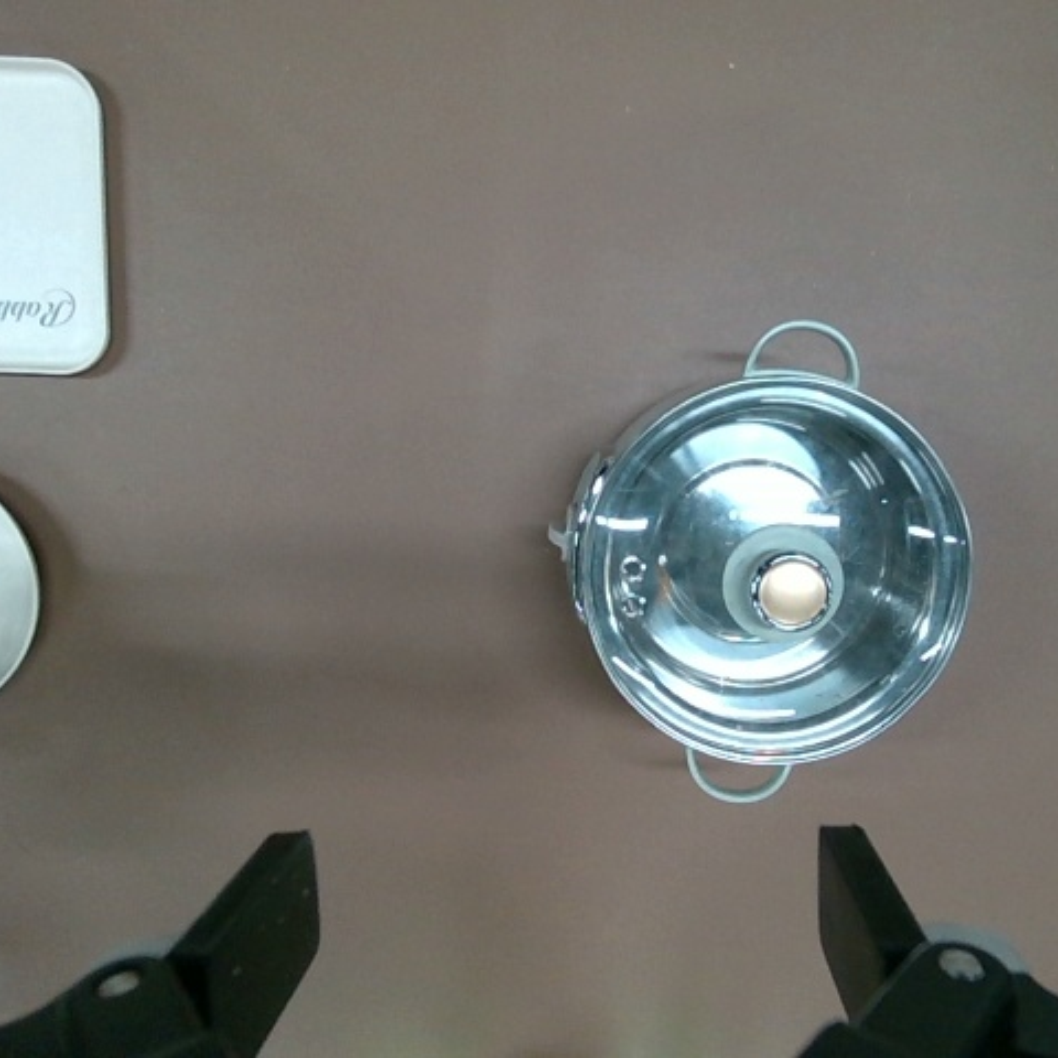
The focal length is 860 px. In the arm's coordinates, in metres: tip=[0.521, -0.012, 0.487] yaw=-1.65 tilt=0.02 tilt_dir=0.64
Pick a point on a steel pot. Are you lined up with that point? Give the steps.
Steel pot: pixel (763, 545)
Where the gripper would land: (609, 567)
Error right in the picture ~ 0.089 m
Error up in the picture ~ 0.018 m
Picture right, in the arm's axes = (cos(yaw), sin(yaw)) = (cos(-1.65), sin(-1.65)) = (-0.079, -0.997)
Picture up, in the arm's axes = (-sin(yaw), cos(yaw)) = (0.997, -0.079)
Move = error right * picture right + error up * picture up = 0.089 * (-0.079, -0.997) + 0.018 * (0.997, -0.079) = (0.011, -0.090) m
Goal = tip + move = (0.521, -0.012) + (0.011, -0.090) = (0.532, -0.102) m
Distance to move = sqrt(0.011**2 + (-0.090)**2) = 0.091 m
Lined up (within 0.02 m)? 0.091 >= 0.02, so no
